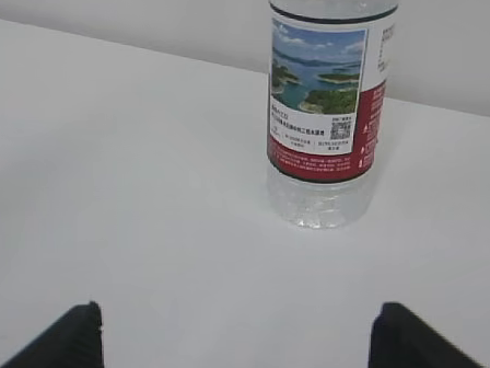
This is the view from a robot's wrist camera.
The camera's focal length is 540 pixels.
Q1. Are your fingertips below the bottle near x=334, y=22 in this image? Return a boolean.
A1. True

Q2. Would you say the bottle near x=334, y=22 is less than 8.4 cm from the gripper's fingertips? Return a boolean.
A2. False

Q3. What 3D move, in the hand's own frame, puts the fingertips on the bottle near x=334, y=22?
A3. Right by 4.9 cm; up by 5.0 cm; forward by 15.6 cm

